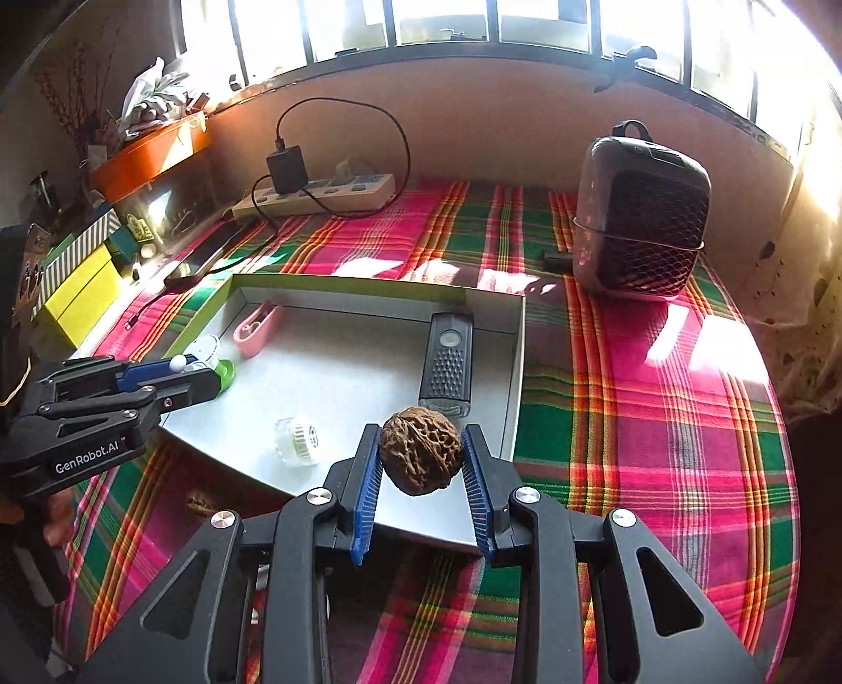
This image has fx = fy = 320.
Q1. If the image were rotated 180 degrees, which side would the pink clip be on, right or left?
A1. right

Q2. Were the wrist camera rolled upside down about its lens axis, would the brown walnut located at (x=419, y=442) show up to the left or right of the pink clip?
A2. left

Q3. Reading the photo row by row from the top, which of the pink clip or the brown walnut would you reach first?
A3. the pink clip

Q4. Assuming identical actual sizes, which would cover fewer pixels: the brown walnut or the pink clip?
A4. the pink clip

